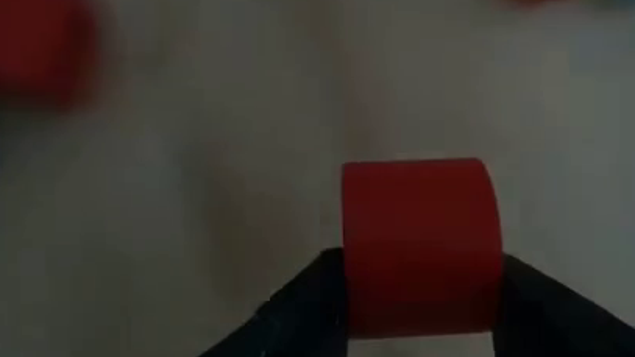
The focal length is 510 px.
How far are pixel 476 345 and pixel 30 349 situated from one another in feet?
0.45

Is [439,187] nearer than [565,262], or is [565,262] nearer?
[439,187]

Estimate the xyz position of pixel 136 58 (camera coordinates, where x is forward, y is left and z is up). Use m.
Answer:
(0.159, 0.054, 0.036)

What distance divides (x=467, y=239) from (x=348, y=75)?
0.291 feet

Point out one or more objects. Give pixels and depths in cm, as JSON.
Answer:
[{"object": "wooden table", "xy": [183, 214], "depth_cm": 15.9}, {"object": "small red block", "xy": [420, 245], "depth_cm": 9.4}]

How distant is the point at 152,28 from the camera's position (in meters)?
0.16

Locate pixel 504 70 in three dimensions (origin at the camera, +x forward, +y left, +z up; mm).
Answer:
(175, -67, 38)

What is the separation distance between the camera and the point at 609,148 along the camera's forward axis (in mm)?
179

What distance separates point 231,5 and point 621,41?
144 millimetres

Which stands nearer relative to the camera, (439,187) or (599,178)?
(439,187)

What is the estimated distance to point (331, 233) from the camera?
0.16 m

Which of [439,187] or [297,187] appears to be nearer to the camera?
[439,187]

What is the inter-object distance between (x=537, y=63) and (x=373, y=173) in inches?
4.30

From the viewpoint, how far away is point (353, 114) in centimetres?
16.7

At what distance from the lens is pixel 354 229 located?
0.314 ft

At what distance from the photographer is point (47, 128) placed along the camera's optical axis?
0.509 ft

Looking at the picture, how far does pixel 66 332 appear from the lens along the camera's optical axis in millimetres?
153

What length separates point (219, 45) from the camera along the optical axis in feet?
0.53
